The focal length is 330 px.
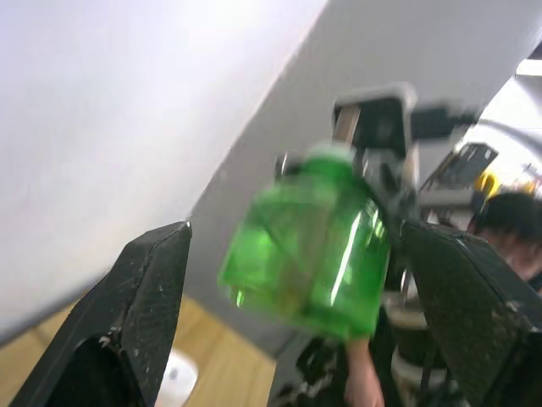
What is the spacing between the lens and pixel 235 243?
0.108 m

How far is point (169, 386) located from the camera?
386mm

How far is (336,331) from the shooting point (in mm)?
101

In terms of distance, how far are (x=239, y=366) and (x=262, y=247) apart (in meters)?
0.465

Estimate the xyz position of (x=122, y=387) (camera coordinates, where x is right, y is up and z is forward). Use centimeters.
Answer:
(-2.7, -3.5, 6.3)

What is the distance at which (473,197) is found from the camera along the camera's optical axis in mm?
166

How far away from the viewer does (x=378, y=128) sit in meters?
0.188

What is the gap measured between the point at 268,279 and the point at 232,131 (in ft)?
1.791

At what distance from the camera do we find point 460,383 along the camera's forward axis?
0.231 feet

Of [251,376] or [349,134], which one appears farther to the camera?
[251,376]

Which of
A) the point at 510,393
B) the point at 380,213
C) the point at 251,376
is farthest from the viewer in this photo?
the point at 251,376

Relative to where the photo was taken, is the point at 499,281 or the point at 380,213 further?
the point at 380,213

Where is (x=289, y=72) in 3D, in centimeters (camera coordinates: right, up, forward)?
(3.9, 25.6, 66.1)

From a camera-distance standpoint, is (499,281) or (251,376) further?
(251,376)

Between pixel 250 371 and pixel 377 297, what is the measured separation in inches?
18.62

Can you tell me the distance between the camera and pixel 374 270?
0.107 metres

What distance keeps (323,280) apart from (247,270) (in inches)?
0.90

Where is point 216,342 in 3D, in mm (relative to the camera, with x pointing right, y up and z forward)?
(-80, -211, 511)

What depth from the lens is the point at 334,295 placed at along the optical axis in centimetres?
9.2

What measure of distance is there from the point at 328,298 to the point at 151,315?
0.046 m

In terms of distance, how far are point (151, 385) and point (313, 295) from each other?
45 millimetres

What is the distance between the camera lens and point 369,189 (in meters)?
0.125

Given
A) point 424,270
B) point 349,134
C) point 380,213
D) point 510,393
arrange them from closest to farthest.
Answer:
point 510,393 → point 424,270 → point 380,213 → point 349,134
